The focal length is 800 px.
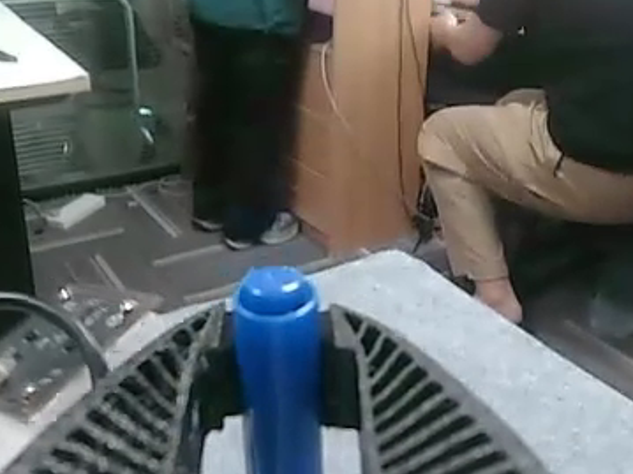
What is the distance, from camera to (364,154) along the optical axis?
1960mm

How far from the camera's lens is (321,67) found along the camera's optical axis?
1888 mm

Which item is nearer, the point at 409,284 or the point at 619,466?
the point at 619,466

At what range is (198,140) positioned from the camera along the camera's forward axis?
2127mm

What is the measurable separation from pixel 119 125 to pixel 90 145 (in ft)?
0.335

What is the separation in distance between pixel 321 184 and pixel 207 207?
0.335 meters

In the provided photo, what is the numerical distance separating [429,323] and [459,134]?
972 mm

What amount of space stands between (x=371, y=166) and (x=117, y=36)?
896 mm

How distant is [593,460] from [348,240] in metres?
1.507

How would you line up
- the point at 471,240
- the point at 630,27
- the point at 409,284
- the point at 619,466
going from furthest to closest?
the point at 471,240 > the point at 630,27 > the point at 409,284 > the point at 619,466

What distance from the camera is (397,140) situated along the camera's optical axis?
6.538 feet

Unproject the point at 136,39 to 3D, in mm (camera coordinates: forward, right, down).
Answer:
(2363, -536, -589)

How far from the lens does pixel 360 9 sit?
1.788 meters

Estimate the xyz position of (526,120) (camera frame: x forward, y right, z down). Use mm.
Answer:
(1467, 389, -215)

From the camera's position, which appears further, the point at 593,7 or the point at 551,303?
the point at 551,303

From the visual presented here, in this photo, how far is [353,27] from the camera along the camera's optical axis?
1799mm

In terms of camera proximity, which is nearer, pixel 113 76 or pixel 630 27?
pixel 630 27

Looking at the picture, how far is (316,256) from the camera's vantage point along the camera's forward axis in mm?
2041

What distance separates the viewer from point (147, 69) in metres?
2.416

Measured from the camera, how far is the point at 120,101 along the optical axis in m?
2.406

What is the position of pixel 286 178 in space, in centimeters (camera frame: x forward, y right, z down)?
(212.1, -8.0, -15.5)

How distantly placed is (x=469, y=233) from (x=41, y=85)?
87.2cm

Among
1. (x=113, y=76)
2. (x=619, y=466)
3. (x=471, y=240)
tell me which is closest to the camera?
(x=619, y=466)
